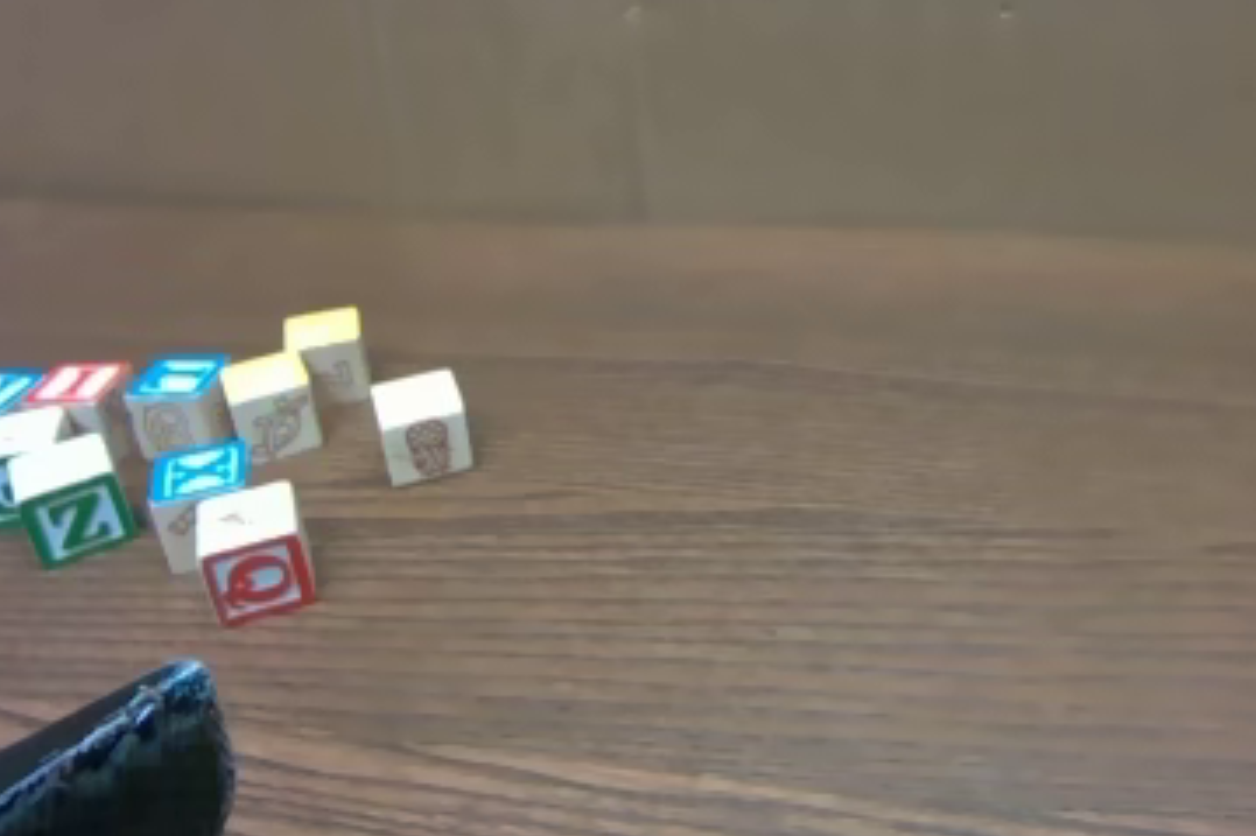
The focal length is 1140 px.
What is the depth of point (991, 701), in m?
0.33
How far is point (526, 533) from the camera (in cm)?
40.0
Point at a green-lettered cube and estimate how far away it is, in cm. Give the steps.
Location: (71, 508)
Opposite edges: (50, 445), (89, 553)
Span in the image = √((89 - 50)² + (553 - 445)²) = 115 px
True span ≈ 4.1 cm
Depth = focal length · true span / span in the image = 1140 · 4.1 / 115 = 40.6 cm
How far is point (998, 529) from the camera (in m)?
0.40
